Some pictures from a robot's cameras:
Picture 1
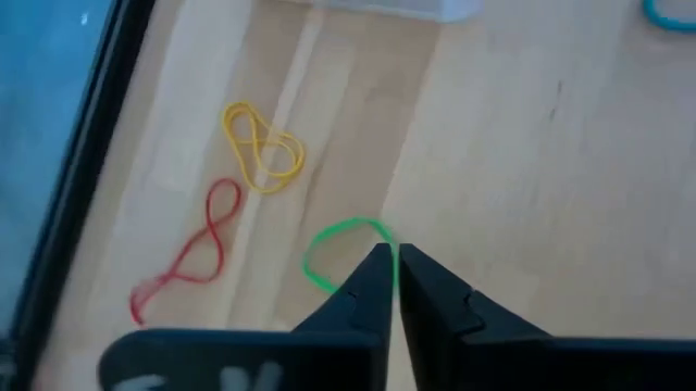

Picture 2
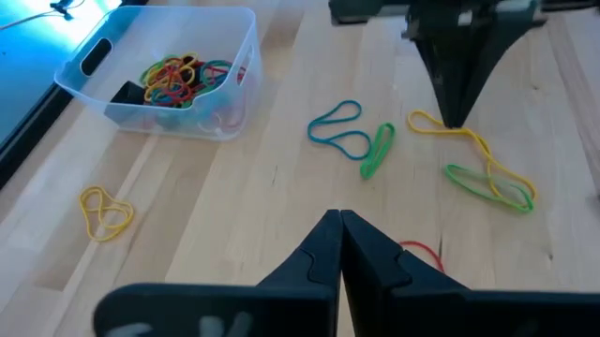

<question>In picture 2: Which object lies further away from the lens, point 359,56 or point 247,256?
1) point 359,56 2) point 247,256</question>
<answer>1</answer>
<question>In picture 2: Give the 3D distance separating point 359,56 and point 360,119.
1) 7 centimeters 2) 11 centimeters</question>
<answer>2</answer>
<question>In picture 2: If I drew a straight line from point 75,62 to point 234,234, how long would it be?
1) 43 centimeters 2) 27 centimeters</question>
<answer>2</answer>
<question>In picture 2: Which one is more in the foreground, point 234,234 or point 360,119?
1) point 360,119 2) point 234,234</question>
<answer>2</answer>
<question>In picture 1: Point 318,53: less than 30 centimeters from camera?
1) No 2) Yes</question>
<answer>2</answer>
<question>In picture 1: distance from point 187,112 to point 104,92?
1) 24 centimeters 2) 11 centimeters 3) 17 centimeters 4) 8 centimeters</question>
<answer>4</answer>
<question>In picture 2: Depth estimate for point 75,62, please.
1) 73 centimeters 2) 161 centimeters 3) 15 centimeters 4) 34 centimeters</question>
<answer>4</answer>
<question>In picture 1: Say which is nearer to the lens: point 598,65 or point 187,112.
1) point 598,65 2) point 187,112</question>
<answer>1</answer>
